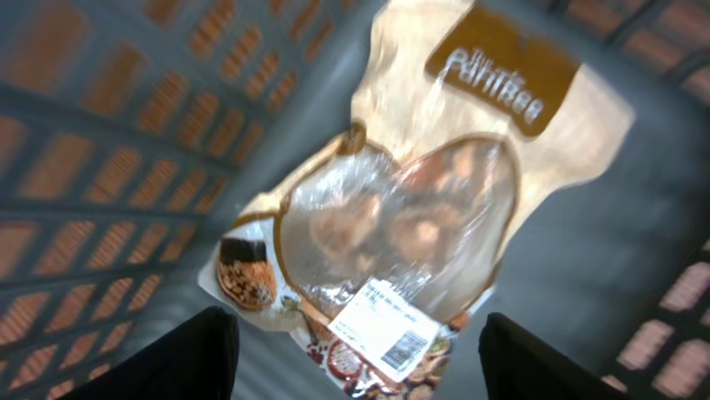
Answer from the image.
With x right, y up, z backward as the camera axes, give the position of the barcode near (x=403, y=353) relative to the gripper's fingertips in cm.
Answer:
(2.6, -4.7, -9.4)
